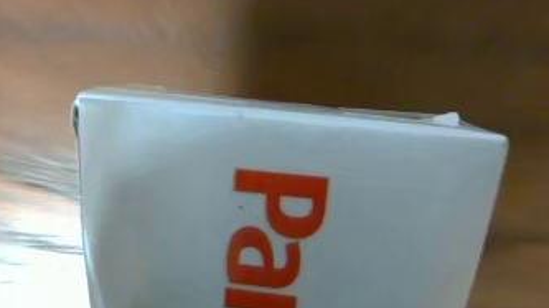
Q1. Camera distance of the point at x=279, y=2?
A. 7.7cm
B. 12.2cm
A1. B

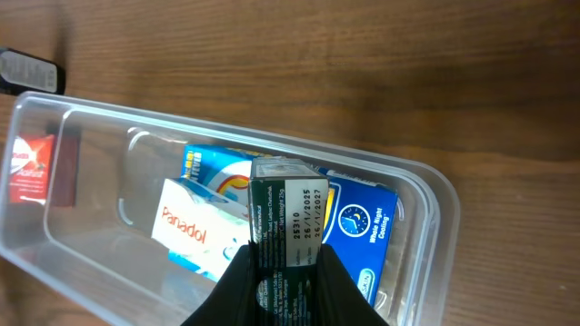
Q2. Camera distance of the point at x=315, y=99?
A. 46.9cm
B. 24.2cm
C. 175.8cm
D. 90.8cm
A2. B

